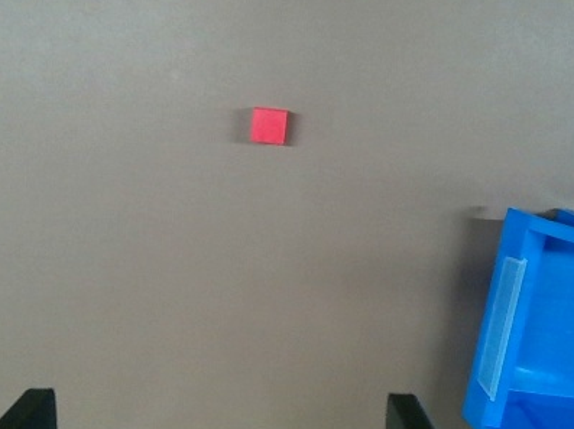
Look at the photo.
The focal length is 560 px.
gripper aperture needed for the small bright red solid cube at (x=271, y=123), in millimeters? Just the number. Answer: 36
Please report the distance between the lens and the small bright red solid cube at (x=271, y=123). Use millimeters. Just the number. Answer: 576
